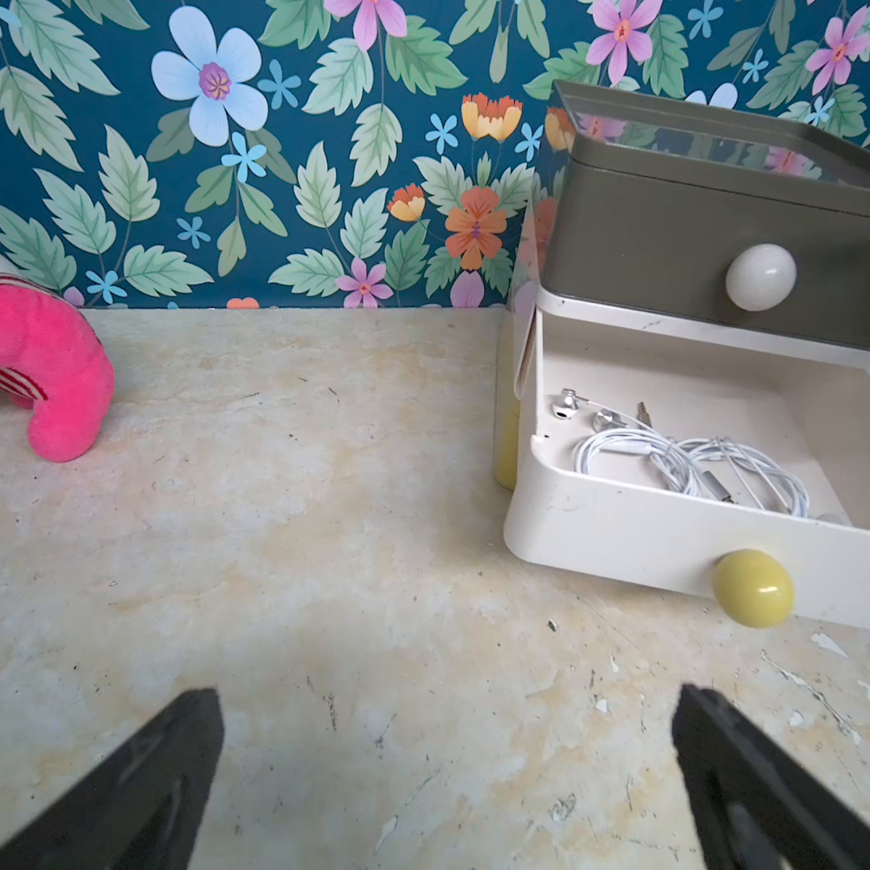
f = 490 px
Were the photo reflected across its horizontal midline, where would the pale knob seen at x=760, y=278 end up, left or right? right
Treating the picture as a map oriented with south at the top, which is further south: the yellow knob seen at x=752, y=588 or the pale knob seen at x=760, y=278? the pale knob
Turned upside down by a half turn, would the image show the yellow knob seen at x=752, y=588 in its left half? yes
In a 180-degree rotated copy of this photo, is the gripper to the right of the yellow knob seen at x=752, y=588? yes
